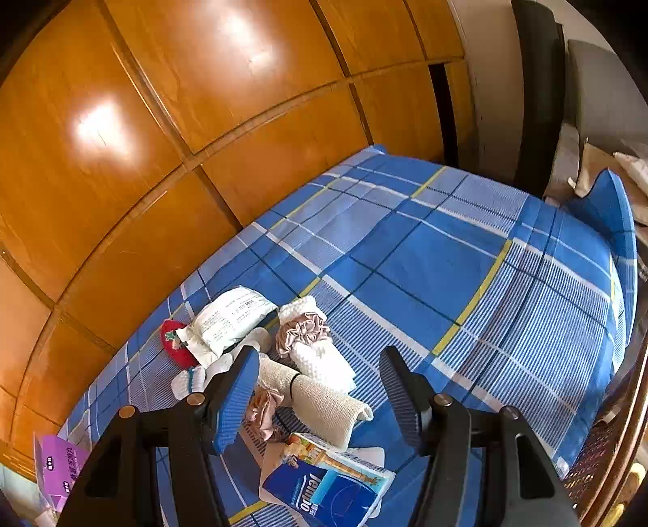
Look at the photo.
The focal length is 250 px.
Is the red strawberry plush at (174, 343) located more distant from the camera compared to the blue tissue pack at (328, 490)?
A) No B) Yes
B
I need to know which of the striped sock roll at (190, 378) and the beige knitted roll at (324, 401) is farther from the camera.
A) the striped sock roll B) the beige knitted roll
A
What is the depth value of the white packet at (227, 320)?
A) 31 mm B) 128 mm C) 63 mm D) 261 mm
D
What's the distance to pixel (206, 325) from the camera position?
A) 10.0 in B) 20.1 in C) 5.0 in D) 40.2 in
A
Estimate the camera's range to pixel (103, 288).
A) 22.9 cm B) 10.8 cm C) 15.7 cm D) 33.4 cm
D
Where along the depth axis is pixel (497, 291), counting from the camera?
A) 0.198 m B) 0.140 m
A
